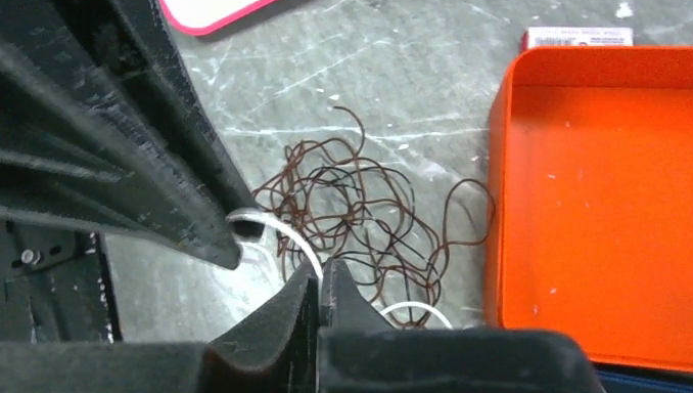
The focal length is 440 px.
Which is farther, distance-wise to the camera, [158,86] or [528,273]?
[528,273]

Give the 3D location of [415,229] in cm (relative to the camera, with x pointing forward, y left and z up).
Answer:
(31.8, -4.9, -2.4)

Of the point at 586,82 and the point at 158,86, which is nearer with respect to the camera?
the point at 158,86

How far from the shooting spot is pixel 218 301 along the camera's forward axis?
0.328 metres

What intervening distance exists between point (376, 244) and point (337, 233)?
0.029 m

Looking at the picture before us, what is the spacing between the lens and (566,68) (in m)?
0.294

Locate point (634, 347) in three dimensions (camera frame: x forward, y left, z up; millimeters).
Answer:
(279, -184, -96)

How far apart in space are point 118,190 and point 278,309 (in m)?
0.064

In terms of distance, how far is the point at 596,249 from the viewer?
295 millimetres

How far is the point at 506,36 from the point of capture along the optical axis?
1.110 ft

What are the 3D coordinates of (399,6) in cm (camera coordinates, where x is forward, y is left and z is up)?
(35.7, -4.2, 15.0)

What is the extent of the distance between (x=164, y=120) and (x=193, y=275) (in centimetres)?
23.9

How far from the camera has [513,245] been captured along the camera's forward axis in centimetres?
30.3

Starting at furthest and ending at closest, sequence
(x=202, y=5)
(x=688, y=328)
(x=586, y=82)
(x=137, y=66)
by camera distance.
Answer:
(x=202, y=5) → (x=586, y=82) → (x=688, y=328) → (x=137, y=66)

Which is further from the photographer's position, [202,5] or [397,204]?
[202,5]

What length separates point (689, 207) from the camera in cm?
29.2

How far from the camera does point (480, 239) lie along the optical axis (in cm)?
30.9

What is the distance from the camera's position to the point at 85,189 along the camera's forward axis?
130 millimetres

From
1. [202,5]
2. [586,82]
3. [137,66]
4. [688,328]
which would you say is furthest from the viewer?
[202,5]

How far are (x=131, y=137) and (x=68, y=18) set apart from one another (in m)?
0.031

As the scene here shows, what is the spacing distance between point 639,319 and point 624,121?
0.135m

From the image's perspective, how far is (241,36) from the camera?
0.373m

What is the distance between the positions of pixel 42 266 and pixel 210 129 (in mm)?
302
